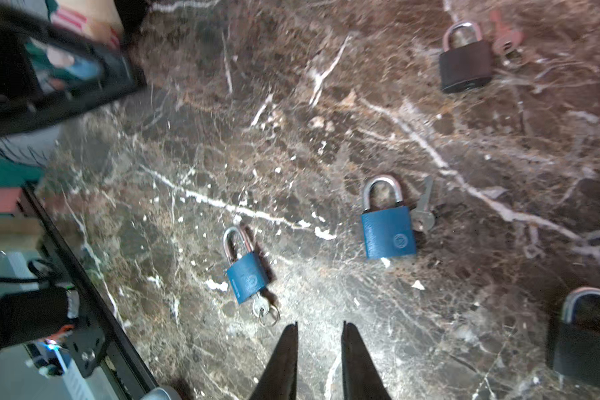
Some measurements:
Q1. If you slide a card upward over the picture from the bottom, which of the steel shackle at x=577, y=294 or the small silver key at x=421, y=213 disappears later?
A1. the small silver key

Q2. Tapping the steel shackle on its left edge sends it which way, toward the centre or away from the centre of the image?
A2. away from the centre

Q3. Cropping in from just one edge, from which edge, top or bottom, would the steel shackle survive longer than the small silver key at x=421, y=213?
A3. top

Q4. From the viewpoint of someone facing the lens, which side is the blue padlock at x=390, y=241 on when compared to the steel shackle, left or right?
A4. right

